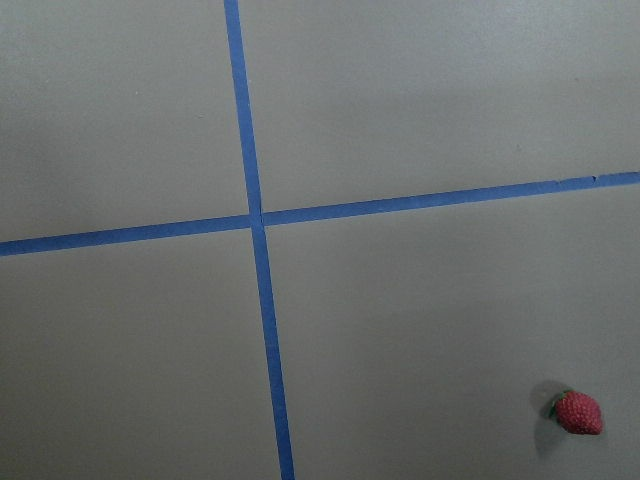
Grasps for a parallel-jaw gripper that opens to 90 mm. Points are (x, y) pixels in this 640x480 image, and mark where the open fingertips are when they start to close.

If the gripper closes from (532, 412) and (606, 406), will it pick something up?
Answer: Yes

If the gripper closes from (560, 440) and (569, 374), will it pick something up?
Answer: Yes

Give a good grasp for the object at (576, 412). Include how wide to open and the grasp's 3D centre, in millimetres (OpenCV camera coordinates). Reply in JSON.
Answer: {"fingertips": [[552, 438], [586, 379]], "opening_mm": 53, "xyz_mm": [193, 129, 359]}

